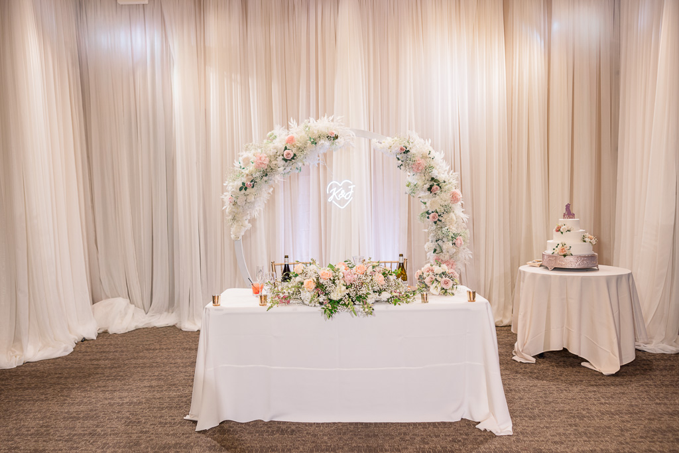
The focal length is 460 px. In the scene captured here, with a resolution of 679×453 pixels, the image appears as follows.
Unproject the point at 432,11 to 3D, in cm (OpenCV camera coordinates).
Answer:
(105, -243, 517)

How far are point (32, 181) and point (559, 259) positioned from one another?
16.4 feet

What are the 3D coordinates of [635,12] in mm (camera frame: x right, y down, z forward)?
(2915, -2109, 4504)

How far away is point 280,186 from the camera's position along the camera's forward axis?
5320 millimetres

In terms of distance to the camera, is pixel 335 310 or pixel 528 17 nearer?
pixel 335 310

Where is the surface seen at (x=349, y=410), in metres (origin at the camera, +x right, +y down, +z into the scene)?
(0.06, 1.16, 2.88)

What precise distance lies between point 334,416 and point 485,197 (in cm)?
323

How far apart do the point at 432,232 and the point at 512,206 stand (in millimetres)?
2201

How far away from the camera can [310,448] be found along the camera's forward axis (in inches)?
102

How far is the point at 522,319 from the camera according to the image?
4.04 meters

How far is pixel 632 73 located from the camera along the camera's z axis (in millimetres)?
4527

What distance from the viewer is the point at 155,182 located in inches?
220

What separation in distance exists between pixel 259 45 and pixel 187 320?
10.8ft

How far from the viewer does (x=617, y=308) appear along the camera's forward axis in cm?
367

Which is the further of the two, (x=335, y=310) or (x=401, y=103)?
(x=401, y=103)

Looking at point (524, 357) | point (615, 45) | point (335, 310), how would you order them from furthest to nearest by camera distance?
1. point (615, 45)
2. point (524, 357)
3. point (335, 310)

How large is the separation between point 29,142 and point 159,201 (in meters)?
1.47

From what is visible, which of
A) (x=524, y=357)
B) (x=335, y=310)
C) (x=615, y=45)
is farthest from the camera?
(x=615, y=45)

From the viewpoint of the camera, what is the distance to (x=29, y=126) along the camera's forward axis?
4500 millimetres

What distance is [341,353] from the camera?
2861mm

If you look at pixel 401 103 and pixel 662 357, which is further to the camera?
pixel 401 103

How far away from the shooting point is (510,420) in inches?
108

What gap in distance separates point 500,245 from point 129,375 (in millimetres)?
3963
